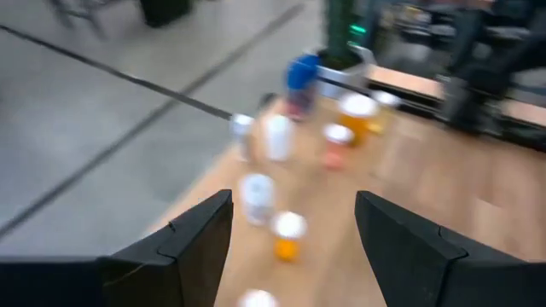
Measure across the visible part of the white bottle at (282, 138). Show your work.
Real size ≈ 3.7 cm
Opposite edges: (266, 138), (292, 138)
Size in pixels = 292 - 266 = 26 px
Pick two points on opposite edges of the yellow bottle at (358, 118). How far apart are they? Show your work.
Real size ≈ 7.2 cm
Opposite edges: (358, 94), (358, 144)
Size in pixels = 144 - 94 = 50 px
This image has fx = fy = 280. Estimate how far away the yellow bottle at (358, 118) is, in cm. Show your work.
Depth = focal length · real size / size in pixels = 280 · 7.2 / 50 = 40.3 cm
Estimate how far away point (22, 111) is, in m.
2.015
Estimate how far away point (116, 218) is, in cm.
143.5
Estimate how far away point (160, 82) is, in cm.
225.3
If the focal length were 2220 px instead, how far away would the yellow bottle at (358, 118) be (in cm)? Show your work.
Depth = focal length · real size / size in pixels = 2220 · 7.2 / 50 = 319.7 cm
